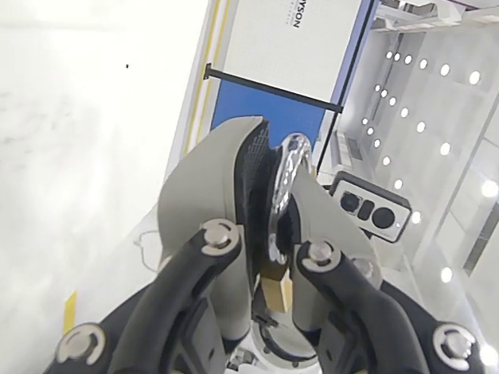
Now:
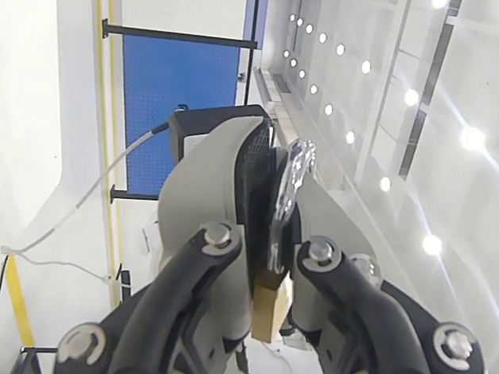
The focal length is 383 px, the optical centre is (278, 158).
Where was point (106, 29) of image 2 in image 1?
[207, 72]
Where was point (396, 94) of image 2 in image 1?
[473, 182]
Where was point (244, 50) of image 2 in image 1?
[329, 112]
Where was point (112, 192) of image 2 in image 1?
hidden
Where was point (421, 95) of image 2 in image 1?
out of view
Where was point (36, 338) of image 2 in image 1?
hidden
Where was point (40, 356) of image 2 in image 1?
hidden
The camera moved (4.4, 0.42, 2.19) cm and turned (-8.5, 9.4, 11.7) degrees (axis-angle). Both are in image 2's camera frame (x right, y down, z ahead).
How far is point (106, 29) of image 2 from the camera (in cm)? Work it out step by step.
In image 1: (207, 72)
Lens distortion: small
With the camera's turn undone = (207, 72) rotated by (8.5, -9.4, -11.7) degrees = (111, 29)
Parallax in x = 111 - 106 = 5 px, too small to triangulate
Depth by eye ≈ 286.8 cm
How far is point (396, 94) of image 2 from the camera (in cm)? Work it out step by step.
In image 1: (473, 182)
Lens distortion: small
With the camera's turn undone = (473, 182) rotated by (8.5, -9.4, -11.7) degrees = (396, 94)
Parallax in x = 396 - 396 = 0 px, too small to triangulate
Depth by eye ≈ 627.4 cm
